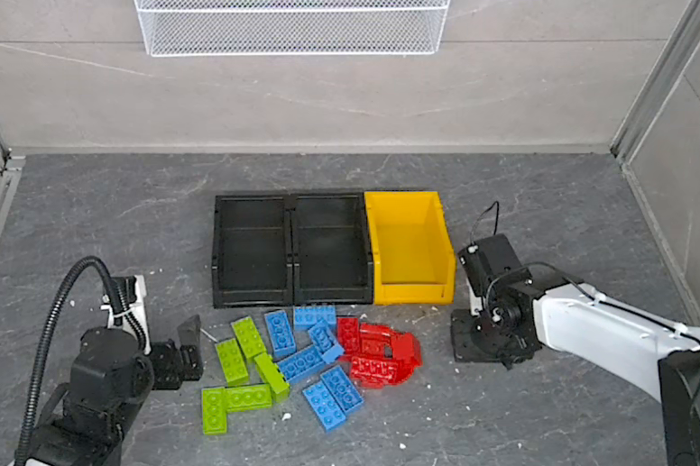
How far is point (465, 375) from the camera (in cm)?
95.0
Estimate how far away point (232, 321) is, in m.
0.99
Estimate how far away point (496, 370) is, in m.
0.96
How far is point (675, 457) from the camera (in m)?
0.51
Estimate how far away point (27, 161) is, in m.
1.24
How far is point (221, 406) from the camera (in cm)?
91.4
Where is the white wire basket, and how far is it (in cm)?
(400, 4), 95.7 cm
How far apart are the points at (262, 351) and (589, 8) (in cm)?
74.5
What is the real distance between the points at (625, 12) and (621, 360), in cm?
69.7
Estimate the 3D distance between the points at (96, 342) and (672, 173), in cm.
101.9
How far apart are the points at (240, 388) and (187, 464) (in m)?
0.12
